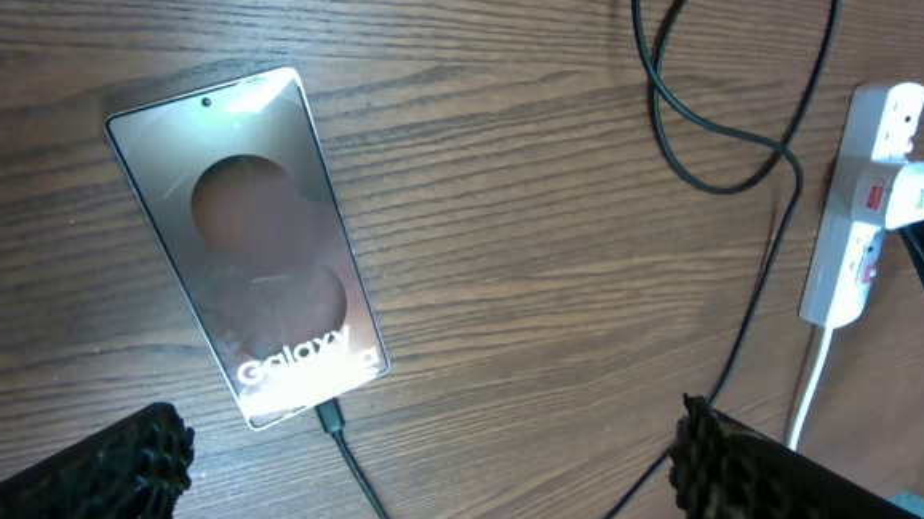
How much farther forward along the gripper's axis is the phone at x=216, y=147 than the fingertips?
14.1 centimeters
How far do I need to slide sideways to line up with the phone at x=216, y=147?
Left: 9.1 centimeters
